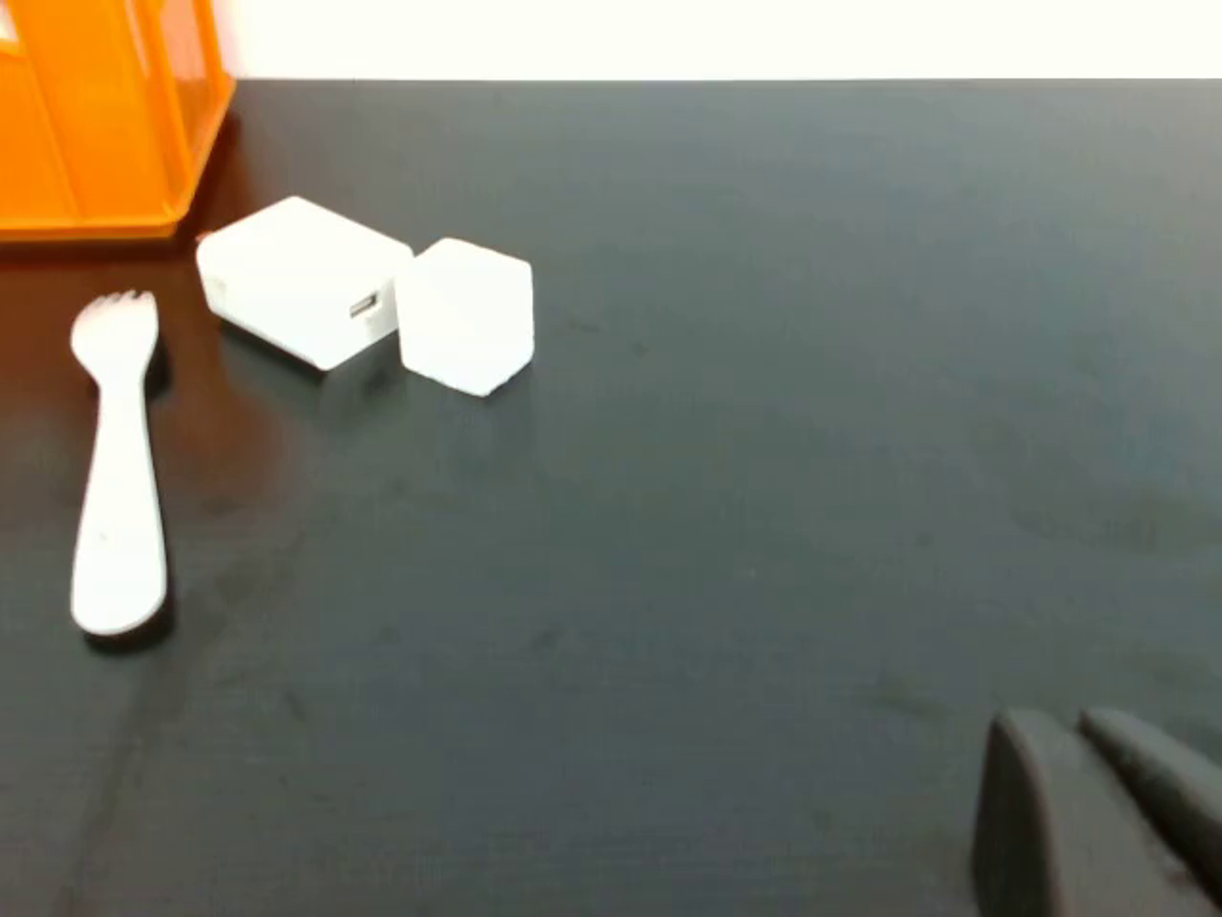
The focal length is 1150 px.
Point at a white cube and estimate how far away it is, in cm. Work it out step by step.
Location: (466, 316)
Endpoints: (464, 241), (464, 392)
Span in the image = 392 - 241 = 151 px
True span ≈ 4.7 cm
Depth = focal length × true span / span in the image = 1150 × 4.7 / 151 = 35.8 cm
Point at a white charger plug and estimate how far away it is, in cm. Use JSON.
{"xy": [302, 279], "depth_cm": 36.4}
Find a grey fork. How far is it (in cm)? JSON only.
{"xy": [121, 470], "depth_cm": 32.3}
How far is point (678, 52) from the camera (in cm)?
56.1
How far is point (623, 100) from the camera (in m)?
0.540
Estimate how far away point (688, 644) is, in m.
0.289
